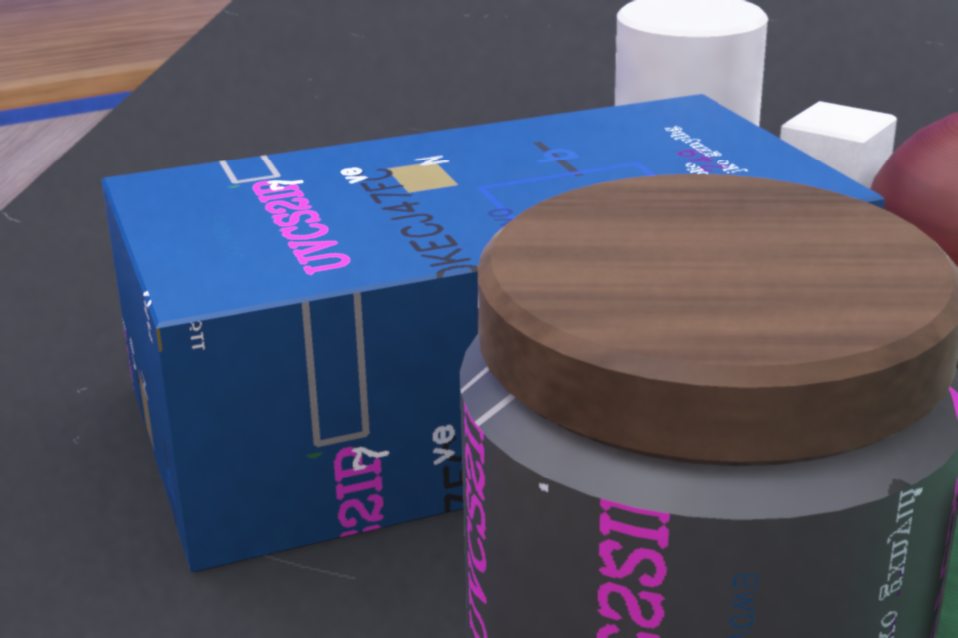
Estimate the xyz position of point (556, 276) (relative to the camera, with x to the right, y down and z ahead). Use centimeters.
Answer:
(1.1, -0.6, 19.6)

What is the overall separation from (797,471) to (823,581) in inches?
0.65

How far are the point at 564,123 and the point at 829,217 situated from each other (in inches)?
6.20

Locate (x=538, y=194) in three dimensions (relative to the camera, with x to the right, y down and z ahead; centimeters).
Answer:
(1.4, -2.9, 31.8)

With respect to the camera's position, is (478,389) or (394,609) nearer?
(478,389)

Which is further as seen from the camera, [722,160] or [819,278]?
[722,160]

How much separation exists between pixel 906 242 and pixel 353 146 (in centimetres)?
17.8

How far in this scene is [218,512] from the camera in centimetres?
28.5

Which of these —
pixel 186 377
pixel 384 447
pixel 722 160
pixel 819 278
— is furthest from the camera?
pixel 722 160

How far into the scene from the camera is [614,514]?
181 millimetres

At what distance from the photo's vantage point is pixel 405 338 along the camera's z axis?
0.283 metres

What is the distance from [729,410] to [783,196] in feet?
0.199

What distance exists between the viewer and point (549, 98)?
574mm

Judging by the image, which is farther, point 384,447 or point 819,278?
point 384,447

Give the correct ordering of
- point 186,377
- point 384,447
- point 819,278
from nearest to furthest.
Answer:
point 819,278 → point 186,377 → point 384,447

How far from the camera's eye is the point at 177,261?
288mm

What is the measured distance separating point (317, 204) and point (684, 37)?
5.71 inches

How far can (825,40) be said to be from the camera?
0.645 m

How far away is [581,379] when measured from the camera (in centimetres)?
17.9

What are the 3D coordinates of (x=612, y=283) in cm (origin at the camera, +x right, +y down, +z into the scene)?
(1.9, -0.5, 19.3)

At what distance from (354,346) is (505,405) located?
0.293 feet

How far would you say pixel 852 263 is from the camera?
0.649ft

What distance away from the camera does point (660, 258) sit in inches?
7.89
